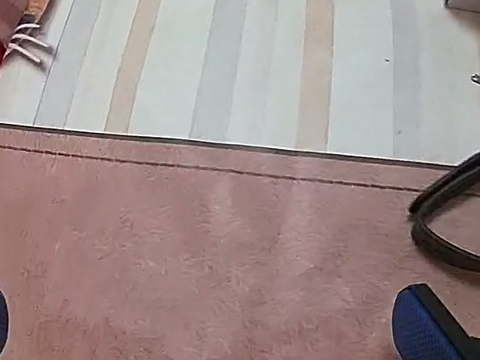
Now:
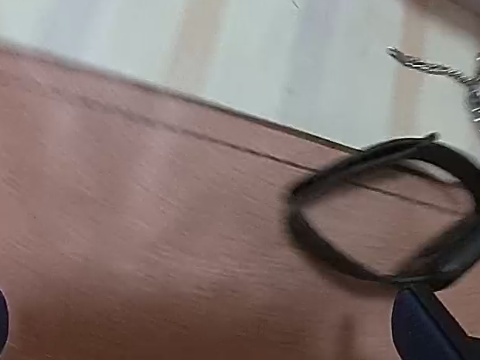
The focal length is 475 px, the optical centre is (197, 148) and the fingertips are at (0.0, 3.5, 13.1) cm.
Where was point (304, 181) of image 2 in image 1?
[418, 200]
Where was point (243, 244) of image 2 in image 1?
[380, 261]
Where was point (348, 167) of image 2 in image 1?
[450, 181]
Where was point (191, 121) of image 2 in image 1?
[322, 172]
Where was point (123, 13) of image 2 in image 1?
[251, 99]
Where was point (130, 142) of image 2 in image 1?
[277, 197]
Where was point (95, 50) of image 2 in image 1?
[235, 132]
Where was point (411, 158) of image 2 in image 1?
out of view
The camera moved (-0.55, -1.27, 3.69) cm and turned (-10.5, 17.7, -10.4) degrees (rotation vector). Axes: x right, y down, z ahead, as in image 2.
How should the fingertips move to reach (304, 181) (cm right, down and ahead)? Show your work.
Same point in image 1: (418, 200)
Lens distortion: too large to triangulate
Depth ≈ 15.2 cm
Right of the camera = (x - centre x) · depth / focal length = (304 - 197) · 15.2 / 475 = 3.4 cm
Down from the camera = (y - centre y) · depth / focal length = (181 - 148) · 15.2 / 475 = 1.1 cm
From the fingertips = (right, down, depth) - fingertips = (3.4, 1.1, 15.2) - (0.0, 3.5, 13.1) = (3.4, -2.4, 2.1) cm
Would the fingertips close on that exact spot? no
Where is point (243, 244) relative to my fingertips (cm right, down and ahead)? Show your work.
Same point in image 1: (380, 261)
Lens distortion: too large to triangulate
Depth ≈ 14.7 cm
Right of the camera = (x - centre x) · depth / focal length = (243 - 197) · 14.7 / 475 = 1.4 cm
Down from the camera = (y - centre y) · depth / focal length = (244 - 148) · 14.7 / 475 = 3.0 cm
From the fingertips = (right, down, depth) - fingertips = (1.4, 3.0, 14.7) - (0.0, 3.5, 13.1) = (1.4, -0.5, 1.6) cm
Would the fingertips close on that exact spot? no
